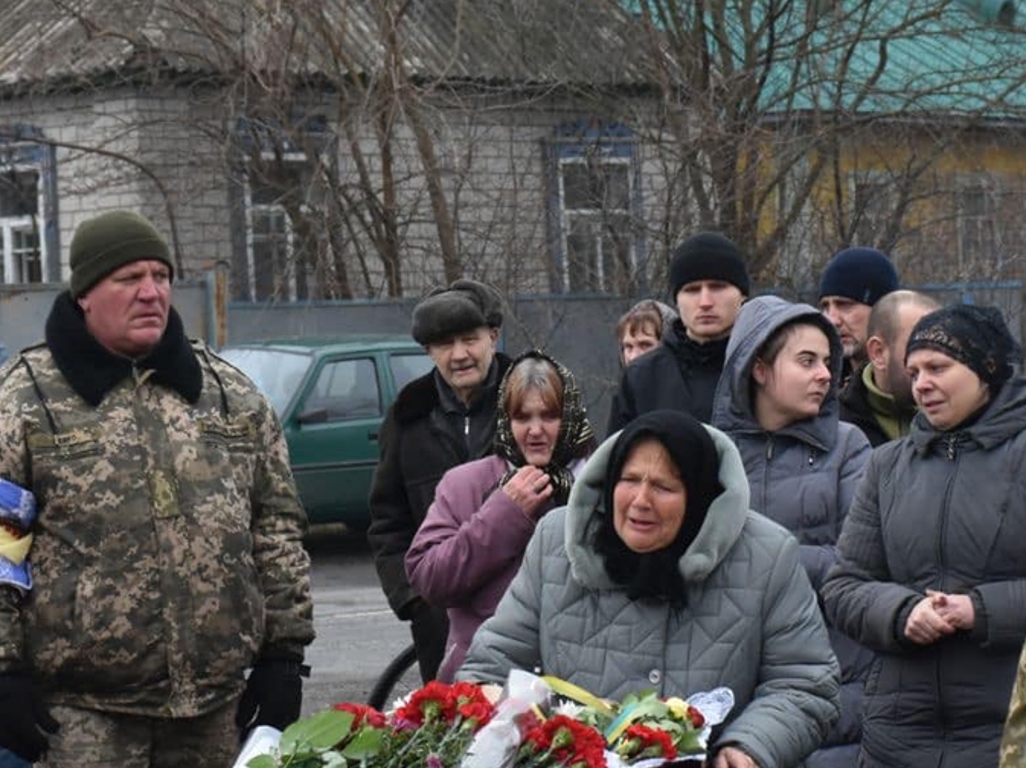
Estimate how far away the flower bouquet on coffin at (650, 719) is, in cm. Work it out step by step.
Endpoints: (545, 684), (733, 695)
Physical span ≈ 36.1 cm
Span in pixels = √((733 − 545)² + (695 − 684)²) = 188 px
Focal length ≈ 2310 px
Distance = focal length × physical span / span in pixels = 2310 × 36.1 / 188 = 443.6 cm
